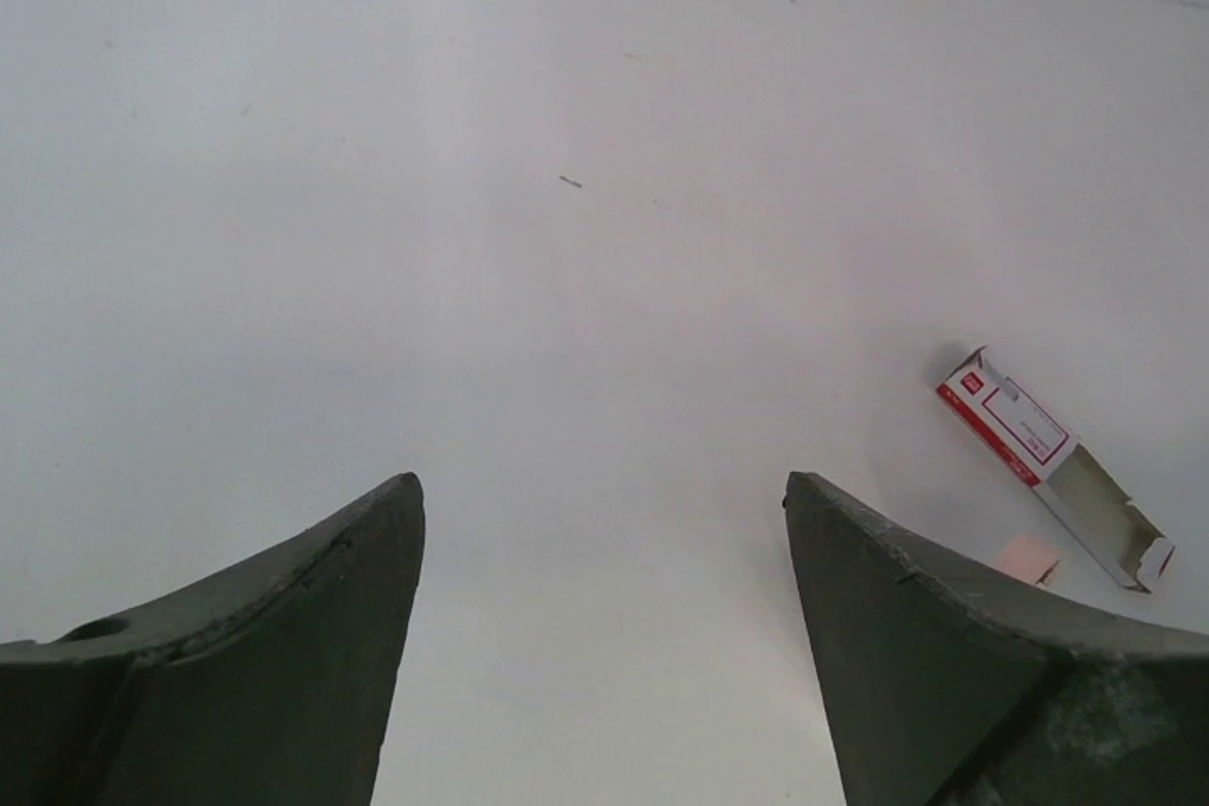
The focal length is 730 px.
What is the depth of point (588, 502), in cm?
30.2
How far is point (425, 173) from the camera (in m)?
0.356
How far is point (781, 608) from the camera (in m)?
0.303
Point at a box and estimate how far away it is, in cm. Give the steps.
Position in the image: (1008, 418)
Edge pixels: (961, 365), (1160, 577)
Size in the image = sqrt((1160 - 961)^2 + (577 - 365)^2) = 291 px
Actual size: about 14.0 cm
Depth = focal length * actual size / size in the image = 730 * 14.0 / 291 = 35.1 cm
